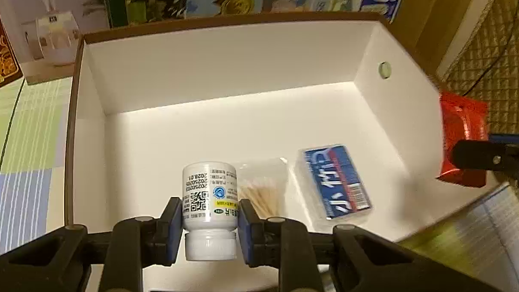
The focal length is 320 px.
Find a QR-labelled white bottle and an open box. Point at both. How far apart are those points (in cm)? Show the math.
QR-labelled white bottle: at (209, 199), depth ≈ 13.7 cm
Open box: at (79, 130), depth ≈ 22.9 cm
Difference in the image plane ≈ 10.4 cm
Depth difference = 22.9 − 13.7 = 9.2 cm
Straight-line distance = √(difference in the image plane² + depth difference²) = √(10.4² + 9.2²) = 13.9 cm
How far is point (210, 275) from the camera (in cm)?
25.7
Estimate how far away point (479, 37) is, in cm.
61.5
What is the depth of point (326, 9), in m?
0.470
